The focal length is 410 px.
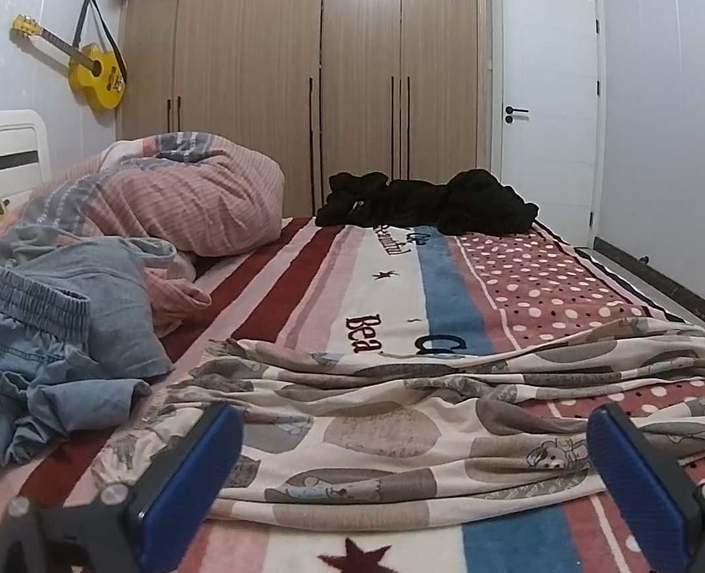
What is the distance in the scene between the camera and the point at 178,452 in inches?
3.45

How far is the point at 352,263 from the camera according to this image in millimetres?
883

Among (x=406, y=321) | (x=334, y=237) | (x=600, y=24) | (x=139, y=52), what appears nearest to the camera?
(x=406, y=321)

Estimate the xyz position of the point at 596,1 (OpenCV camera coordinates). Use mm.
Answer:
(1673, -2115, 2023)

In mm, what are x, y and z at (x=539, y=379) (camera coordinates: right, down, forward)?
(192, 98, 383)

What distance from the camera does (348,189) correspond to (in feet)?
4.27

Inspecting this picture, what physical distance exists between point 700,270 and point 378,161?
1.81 m

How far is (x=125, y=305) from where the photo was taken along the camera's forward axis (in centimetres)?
45.2

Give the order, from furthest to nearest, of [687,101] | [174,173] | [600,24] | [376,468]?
[600,24]
[687,101]
[174,173]
[376,468]

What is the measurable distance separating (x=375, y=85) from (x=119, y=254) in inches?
70.44

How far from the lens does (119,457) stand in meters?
0.33

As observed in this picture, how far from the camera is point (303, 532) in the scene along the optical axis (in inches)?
10.13

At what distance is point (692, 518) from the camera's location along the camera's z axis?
0.158 ft

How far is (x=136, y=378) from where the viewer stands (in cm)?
43.7

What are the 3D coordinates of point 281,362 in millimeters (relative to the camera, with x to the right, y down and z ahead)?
(-82, 86, 457)

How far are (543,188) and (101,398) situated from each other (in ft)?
9.47

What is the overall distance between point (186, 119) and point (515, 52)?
213.9 centimetres

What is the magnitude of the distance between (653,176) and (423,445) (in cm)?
244.2

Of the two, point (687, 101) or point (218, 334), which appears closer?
point (218, 334)

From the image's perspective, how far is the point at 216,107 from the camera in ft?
6.55

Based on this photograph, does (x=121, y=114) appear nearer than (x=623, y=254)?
Yes

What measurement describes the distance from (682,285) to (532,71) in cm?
172.1

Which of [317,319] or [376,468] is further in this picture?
[317,319]
